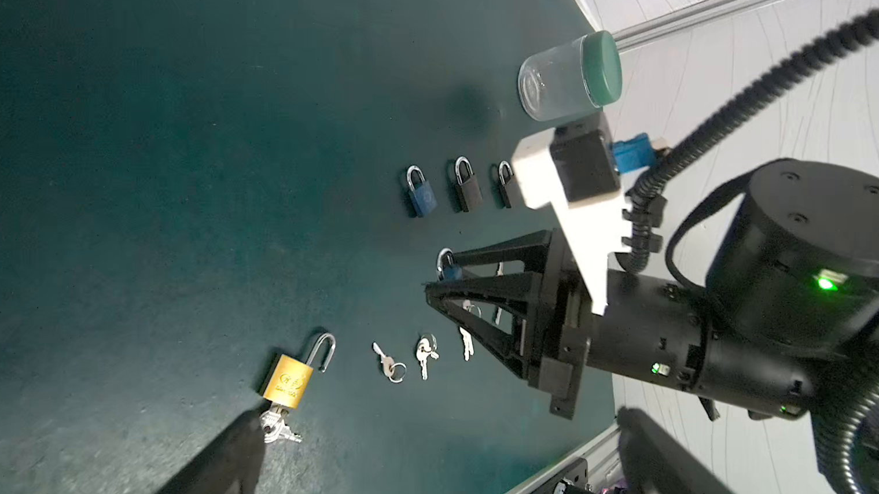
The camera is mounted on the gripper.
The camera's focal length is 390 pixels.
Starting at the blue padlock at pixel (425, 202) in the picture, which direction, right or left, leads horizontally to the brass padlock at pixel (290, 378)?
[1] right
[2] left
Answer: 2
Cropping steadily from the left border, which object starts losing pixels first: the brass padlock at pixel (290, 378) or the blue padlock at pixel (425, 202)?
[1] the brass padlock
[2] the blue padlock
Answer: 1
